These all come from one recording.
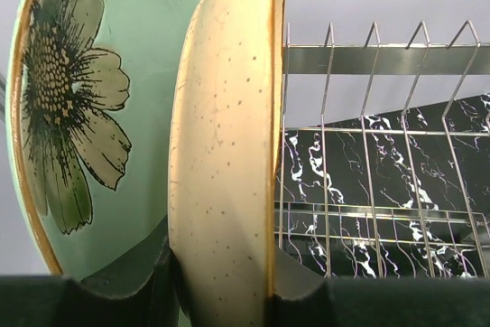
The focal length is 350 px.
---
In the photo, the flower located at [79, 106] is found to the left of the gripper.
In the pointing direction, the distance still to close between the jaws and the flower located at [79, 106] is 1.8 cm.
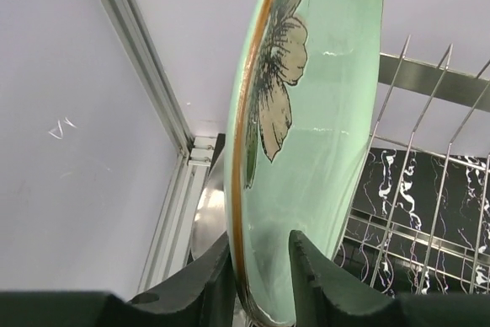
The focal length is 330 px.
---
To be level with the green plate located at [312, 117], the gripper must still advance 5.4 cm.
